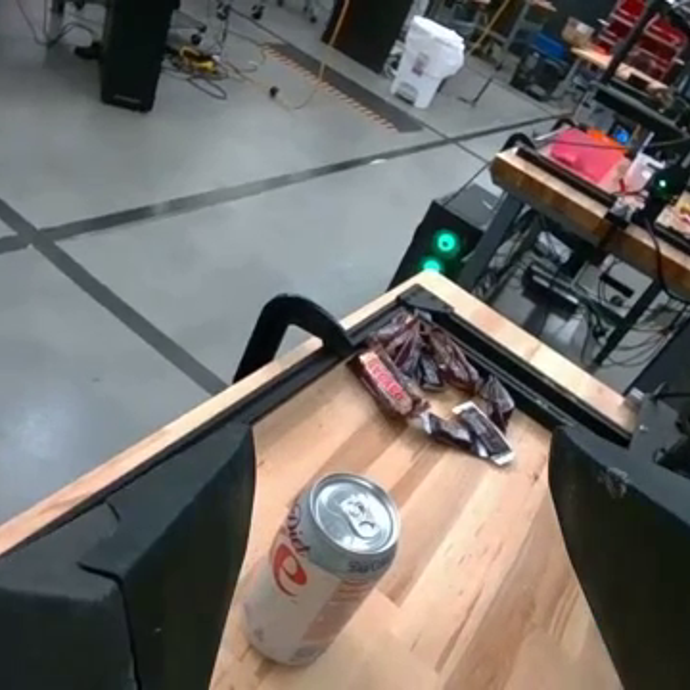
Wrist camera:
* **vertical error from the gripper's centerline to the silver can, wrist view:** down by 6.3 in
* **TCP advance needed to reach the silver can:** 6.8 in
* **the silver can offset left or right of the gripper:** left by 0.9 in
